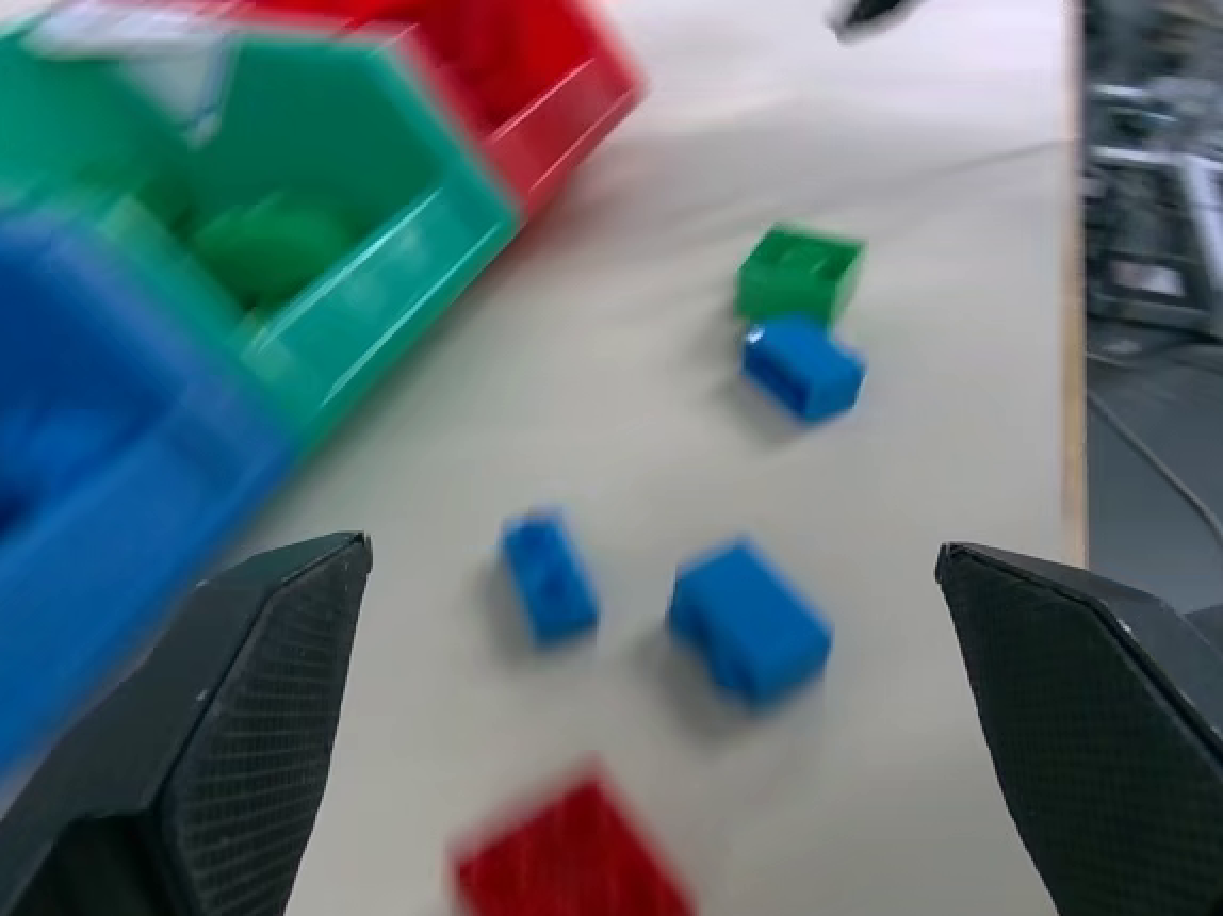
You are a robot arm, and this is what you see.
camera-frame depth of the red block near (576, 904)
0.137 m
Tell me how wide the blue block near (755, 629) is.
0.025 m
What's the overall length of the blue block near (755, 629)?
0.036 m
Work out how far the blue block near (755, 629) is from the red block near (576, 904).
0.070 m
